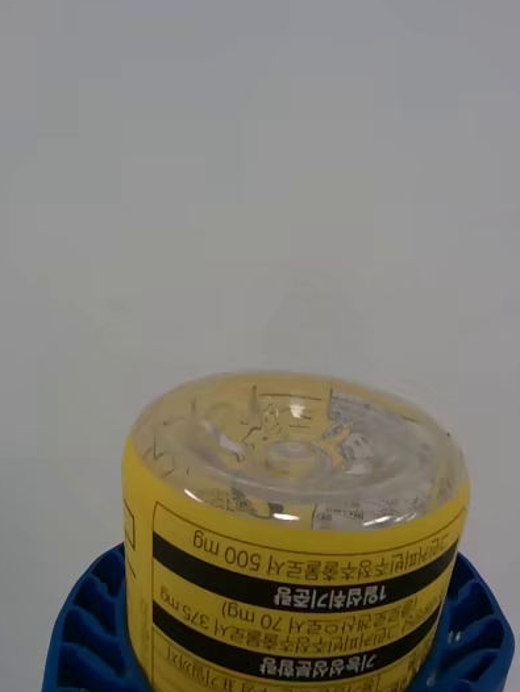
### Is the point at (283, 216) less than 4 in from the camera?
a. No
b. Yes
a. No

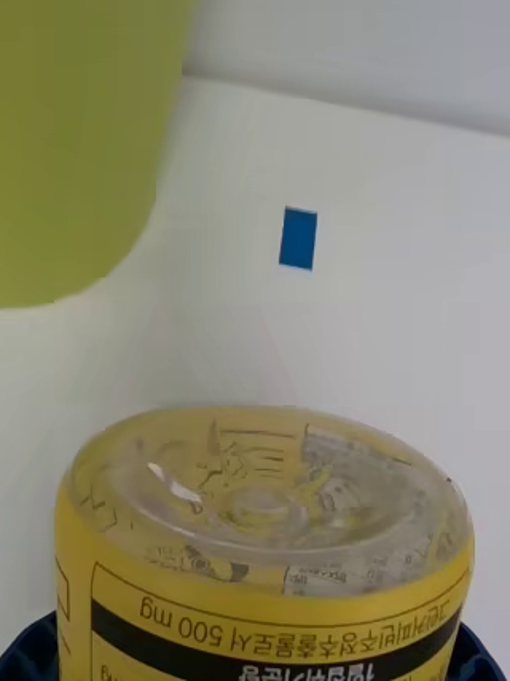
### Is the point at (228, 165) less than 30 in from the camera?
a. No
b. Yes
b. Yes

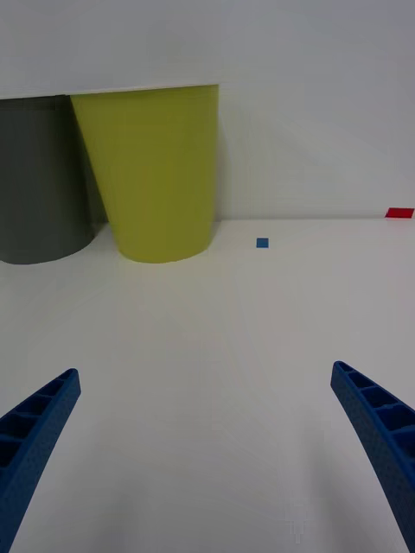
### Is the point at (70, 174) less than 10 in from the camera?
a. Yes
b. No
b. No

